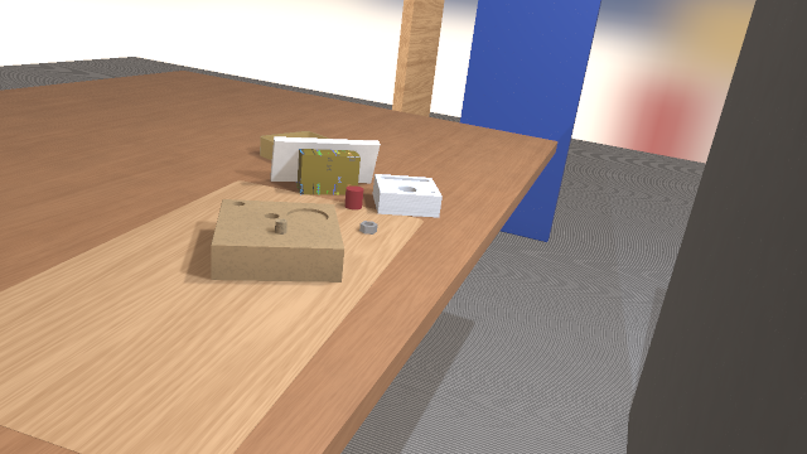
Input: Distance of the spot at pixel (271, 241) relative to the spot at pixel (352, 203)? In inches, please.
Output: 9.2 inches.
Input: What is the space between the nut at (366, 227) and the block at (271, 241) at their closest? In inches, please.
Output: 1.5 inches.
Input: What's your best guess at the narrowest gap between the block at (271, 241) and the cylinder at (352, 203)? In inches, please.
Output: 3.7 inches.
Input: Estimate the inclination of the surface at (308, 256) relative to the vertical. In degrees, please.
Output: 0 degrees.
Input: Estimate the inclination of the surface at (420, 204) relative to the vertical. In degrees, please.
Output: 0 degrees.
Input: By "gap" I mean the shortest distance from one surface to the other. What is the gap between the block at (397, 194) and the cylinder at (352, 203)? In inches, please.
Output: 0.8 inches.
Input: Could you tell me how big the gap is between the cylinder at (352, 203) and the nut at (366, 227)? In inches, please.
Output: 2.6 inches.
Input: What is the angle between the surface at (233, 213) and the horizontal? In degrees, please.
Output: 0 degrees.
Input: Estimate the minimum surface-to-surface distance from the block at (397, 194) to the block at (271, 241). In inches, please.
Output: 4.0 inches.
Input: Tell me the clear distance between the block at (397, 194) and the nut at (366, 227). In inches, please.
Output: 2.3 inches.
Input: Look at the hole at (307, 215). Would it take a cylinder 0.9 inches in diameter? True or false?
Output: True.
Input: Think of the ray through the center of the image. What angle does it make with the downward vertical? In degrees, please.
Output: 69 degrees.
